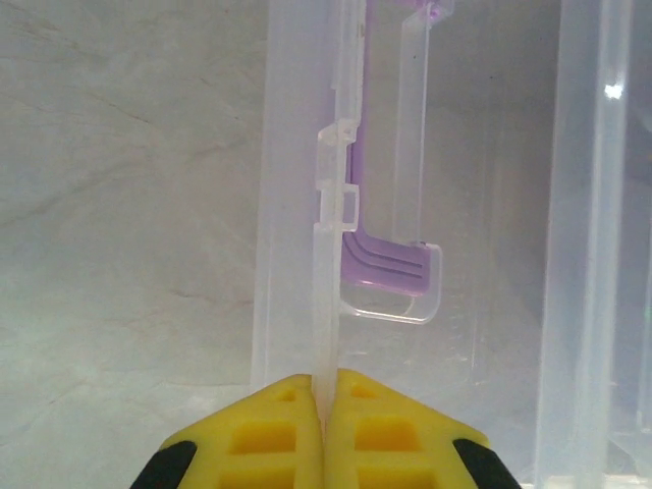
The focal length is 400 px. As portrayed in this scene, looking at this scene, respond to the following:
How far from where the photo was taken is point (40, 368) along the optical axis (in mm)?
234

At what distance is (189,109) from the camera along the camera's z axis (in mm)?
230

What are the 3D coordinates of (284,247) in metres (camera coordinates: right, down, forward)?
(-0.021, 0.001, 0.234)

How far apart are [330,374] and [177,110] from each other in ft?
0.64

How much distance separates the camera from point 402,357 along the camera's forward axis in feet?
0.78

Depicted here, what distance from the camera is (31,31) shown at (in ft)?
0.74

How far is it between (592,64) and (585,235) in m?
0.10

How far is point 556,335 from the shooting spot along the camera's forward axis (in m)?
0.24

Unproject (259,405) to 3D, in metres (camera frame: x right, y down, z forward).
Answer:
(-0.011, 0.030, 0.074)

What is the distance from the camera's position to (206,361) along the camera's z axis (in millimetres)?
235

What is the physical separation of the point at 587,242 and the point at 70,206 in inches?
12.02

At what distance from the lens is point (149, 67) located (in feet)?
0.75

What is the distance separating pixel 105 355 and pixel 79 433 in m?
0.05

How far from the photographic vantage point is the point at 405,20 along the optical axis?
230mm
